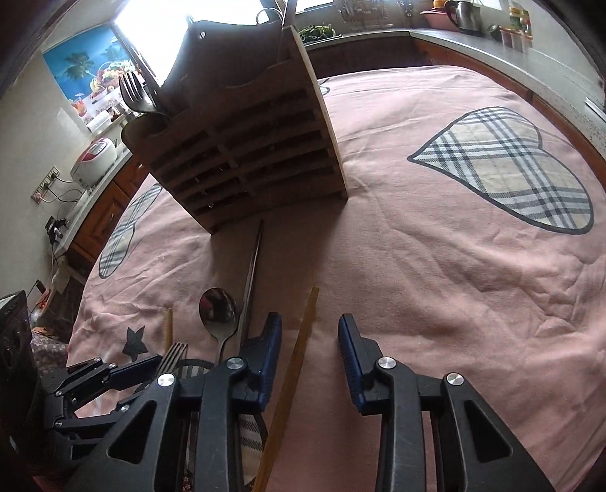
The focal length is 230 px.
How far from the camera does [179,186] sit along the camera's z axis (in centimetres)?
17.0

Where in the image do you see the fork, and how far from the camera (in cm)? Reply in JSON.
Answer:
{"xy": [172, 356], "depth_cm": 14.9}

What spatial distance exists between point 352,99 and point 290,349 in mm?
356

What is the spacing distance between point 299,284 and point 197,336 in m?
0.090

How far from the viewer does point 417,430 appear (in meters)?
0.047

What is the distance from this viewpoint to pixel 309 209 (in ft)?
0.610

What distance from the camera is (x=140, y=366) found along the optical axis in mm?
133

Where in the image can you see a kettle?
(464, 14)

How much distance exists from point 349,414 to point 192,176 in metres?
0.196

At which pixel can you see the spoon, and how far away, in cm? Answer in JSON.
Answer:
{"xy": [217, 310], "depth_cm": 14.6}

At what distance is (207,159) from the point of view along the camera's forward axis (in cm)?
15.0

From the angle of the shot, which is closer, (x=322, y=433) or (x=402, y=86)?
(x=322, y=433)

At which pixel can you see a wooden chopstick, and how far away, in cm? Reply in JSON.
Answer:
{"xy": [299, 347], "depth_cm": 12.6}

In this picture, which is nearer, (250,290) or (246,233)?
(250,290)

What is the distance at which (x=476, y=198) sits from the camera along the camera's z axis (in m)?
0.139

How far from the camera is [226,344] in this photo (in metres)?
0.146

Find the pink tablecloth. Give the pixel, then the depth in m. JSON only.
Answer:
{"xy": [435, 284], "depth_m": 0.121}

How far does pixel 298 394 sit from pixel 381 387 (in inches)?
2.31

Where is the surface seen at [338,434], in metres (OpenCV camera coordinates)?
(0.016, 0.090, 0.095)

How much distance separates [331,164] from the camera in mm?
159

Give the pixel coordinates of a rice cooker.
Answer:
(96, 159)

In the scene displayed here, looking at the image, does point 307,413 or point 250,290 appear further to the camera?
point 250,290

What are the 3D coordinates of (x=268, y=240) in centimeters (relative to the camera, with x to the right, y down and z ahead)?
(-3.1, -1.5, 18.1)
